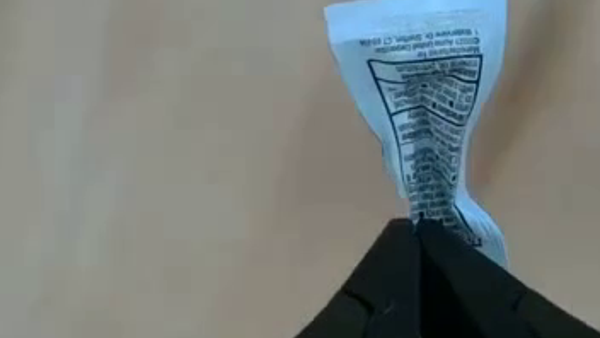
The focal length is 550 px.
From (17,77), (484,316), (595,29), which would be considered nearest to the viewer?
(484,316)

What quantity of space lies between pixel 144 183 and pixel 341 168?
2.38 inches

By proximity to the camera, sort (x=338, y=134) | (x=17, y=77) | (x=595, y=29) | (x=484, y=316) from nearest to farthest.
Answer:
(x=484, y=316), (x=595, y=29), (x=338, y=134), (x=17, y=77)

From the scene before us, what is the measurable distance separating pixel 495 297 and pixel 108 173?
0.431 ft

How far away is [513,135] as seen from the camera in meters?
0.134

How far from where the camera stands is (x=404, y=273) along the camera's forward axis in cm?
8.0

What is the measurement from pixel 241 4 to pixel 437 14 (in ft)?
0.232

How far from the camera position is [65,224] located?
18.0 centimetres

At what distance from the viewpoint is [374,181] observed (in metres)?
0.147

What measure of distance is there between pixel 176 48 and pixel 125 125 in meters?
0.028

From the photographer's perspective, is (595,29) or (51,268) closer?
(595,29)

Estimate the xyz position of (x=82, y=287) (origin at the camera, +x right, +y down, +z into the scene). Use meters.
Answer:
(-0.067, 0.037, 0.182)

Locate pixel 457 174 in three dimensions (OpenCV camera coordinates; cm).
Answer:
(3.0, 0.1, 10.2)

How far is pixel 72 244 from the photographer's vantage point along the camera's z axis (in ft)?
0.593

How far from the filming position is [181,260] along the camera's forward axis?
170 mm

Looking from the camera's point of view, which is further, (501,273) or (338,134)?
(338,134)

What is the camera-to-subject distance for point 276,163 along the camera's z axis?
155mm

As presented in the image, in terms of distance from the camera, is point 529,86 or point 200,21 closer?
point 529,86

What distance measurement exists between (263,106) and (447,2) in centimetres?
7.1

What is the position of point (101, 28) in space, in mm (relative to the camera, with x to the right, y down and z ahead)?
(-57, -41, 164)

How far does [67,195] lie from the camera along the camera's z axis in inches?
7.00

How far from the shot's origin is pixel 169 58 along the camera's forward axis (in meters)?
0.159

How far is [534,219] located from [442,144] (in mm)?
53
